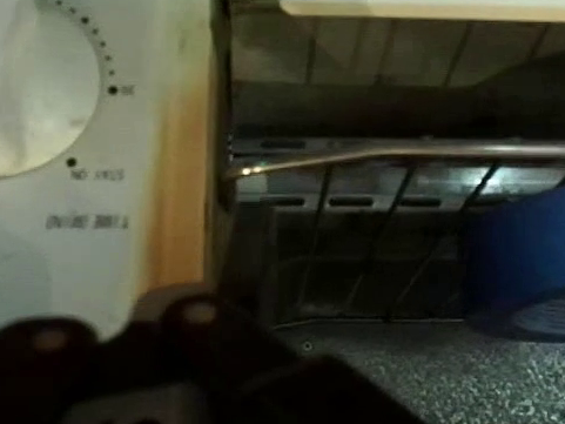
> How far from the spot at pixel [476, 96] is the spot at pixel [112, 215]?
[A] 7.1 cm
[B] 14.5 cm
B
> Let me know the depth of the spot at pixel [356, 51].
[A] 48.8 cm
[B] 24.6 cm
B
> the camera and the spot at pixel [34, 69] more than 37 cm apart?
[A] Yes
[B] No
B
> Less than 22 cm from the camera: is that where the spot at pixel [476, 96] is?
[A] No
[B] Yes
A
